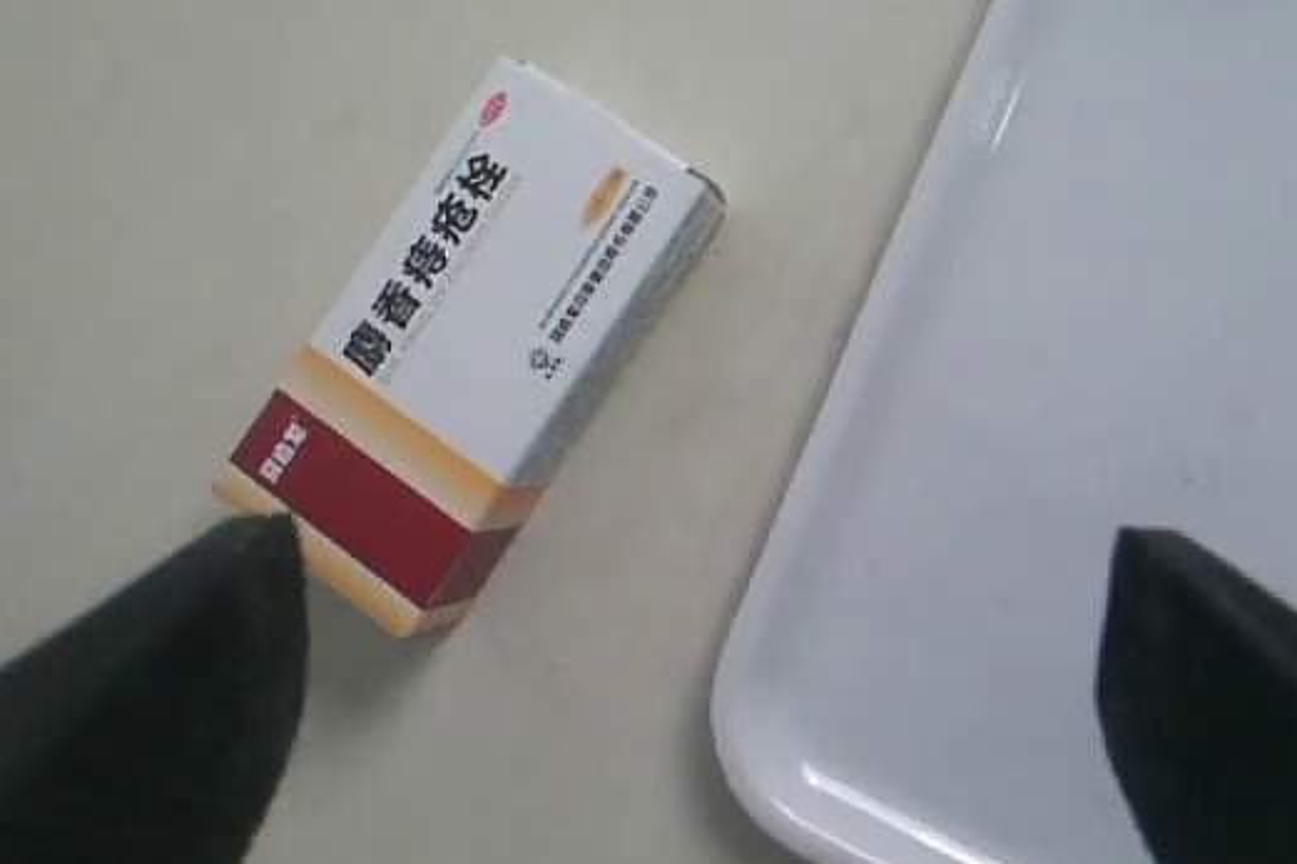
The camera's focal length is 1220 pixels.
How long does the box at column 474, row 342 measure from end to end? Roughly is fine.
=> around 12 cm
the box at column 474, row 342, width
Roughly is fine.
=> around 6 cm
depth of the box at column 474, row 342
Roughly is fine.
=> around 28 cm
